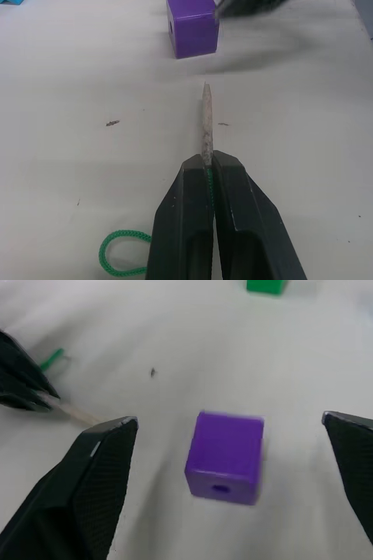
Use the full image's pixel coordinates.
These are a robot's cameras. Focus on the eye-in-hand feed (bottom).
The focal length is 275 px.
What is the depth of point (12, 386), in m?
0.132
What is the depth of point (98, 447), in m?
0.070
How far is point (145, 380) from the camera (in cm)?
16.9
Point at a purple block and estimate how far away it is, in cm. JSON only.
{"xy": [224, 456], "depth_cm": 10.4}
